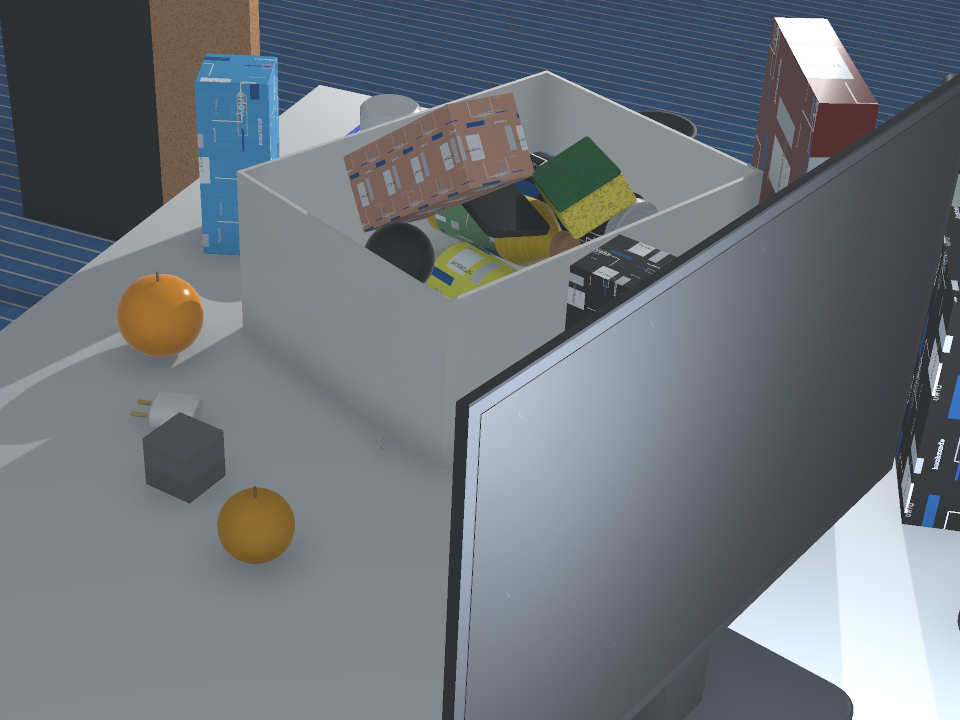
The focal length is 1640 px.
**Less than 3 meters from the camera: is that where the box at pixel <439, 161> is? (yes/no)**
Yes

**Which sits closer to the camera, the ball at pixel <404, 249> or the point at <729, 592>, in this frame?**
point at <729, 592>

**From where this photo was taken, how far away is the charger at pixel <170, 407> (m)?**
1.45

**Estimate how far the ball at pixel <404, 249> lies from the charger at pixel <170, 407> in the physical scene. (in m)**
0.25

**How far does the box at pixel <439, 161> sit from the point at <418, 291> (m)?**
0.13

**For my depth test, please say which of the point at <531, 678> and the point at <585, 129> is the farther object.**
point at <585, 129>

